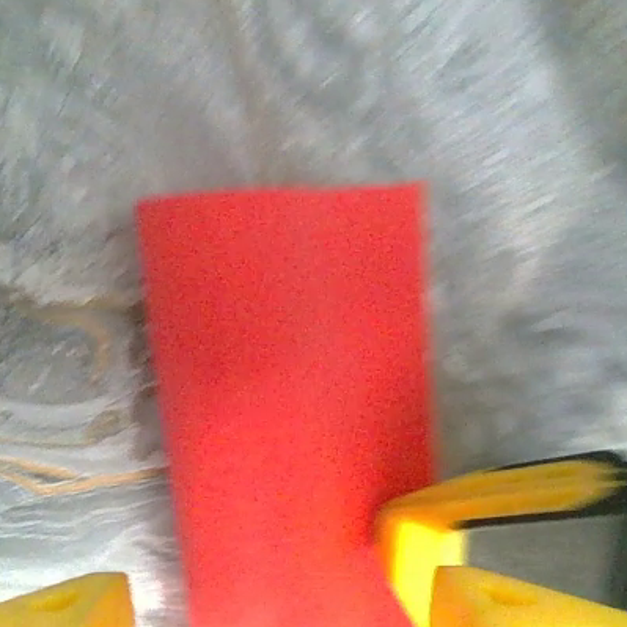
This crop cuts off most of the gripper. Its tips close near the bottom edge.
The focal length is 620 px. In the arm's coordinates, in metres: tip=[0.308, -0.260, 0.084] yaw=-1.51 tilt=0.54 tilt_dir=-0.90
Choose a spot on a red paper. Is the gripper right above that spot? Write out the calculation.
Red paper: at (286, 318)
Where the gripper would land: (156, 474)
Offset right in the picture: about 0.034 m
Offset up in the picture: about 0.038 m
Picture right, in the arm's axes = (cos(yaw), sin(yaw)) = (cos(-1.51), sin(-1.51)) = (0.061, -0.998)
Picture up, in the arm's axes = (-sin(yaw), cos(yaw)) = (0.998, 0.061)
Move = offset right * picture right + offset up * picture up = 0.034 * (0.061, -0.998) + 0.038 * (0.998, 0.061) = (0.040, -0.032) m
New position = tip + move = (0.308, -0.260) + (0.040, -0.032) = (0.348, -0.292) m
Length of the move = sqrt(0.040^2 + (-0.032)^2) = 0.051 m
Lined up (within 0.02 m)? 0.051 >= 0.02, so no
